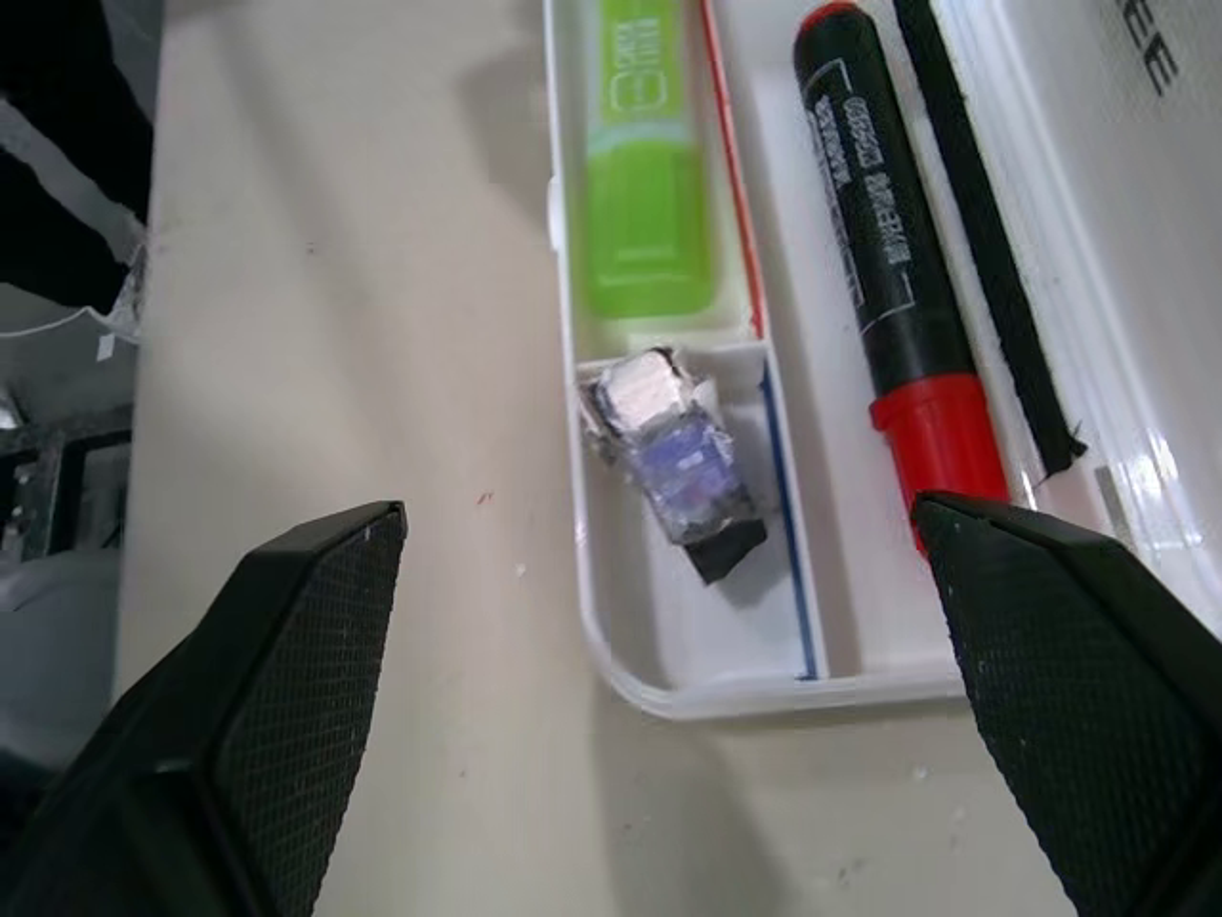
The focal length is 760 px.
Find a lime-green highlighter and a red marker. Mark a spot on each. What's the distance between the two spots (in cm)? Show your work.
Lime-green highlighter: pixel (650, 163), depth ≈ 16.1 cm
Red marker: pixel (896, 268), depth ≈ 14.1 cm
Gap in the image plane ≈ 5.3 cm
Depth gap = 16.1 - 14.1 = 2.0 cm
Distance = √(gap in the image plane² + depth gap²) = √(5.3² + 2.0²) = 5.7 cm
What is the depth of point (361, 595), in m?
0.084
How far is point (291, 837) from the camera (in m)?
0.065
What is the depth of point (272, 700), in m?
0.062
